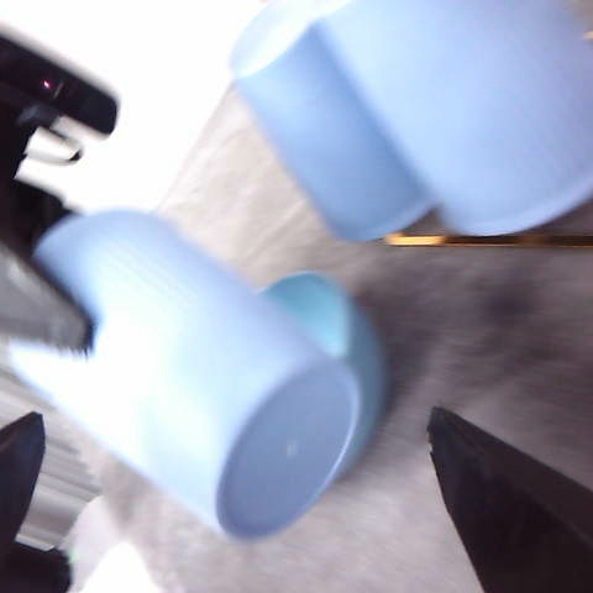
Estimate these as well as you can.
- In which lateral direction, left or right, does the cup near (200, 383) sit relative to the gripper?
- Left.
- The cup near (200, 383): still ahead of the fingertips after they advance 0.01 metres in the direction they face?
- Yes.
